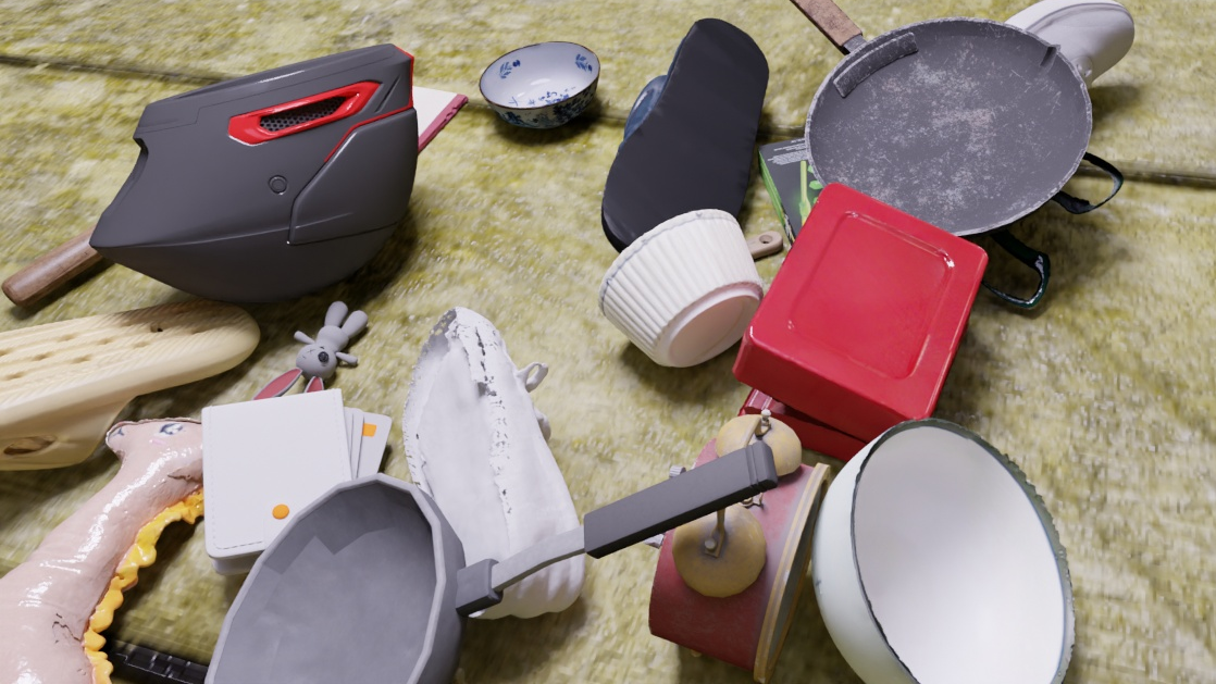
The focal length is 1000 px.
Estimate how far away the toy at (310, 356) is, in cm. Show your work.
Edges: (252, 399), (364, 312)
Real span across the view ≈ 10.4 cm
Apparent span = √((364 - 252)² + (399 - 312)²) = 142 px
Depth = focal length · real span / apparent span = 1000 · 10.4 / 142 = 73.2 cm
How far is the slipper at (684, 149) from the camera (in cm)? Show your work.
Edges: (701, 20), (624, 250)
Real span across the view ≈ 20.4 cm
Apparent span = √((701 - 624)² + (250 - 20)²) = 243 px
Depth = focal length · real span / apparent span = 1000 · 20.4 / 243 = 84.0 cm
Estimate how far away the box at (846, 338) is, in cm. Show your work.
Edges: (909, 215), (805, 447)
Real span across the view ≈ 16.7 cm
Apparent span = √((909 - 805)² + (447 - 215)²) = 254 px
Depth = focal length · real span / apparent span = 1000 · 16.7 / 254 = 65.7 cm
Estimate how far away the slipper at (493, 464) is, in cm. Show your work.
Edges: (454, 307), (519, 618)
Real span across the view ≈ 20.3 cm
Apparent span = √((519 - 454)² + (618 - 307)²) = 318 px
Depth = focal length · real span / apparent span = 1000 · 20.3 / 318 = 63.8 cm
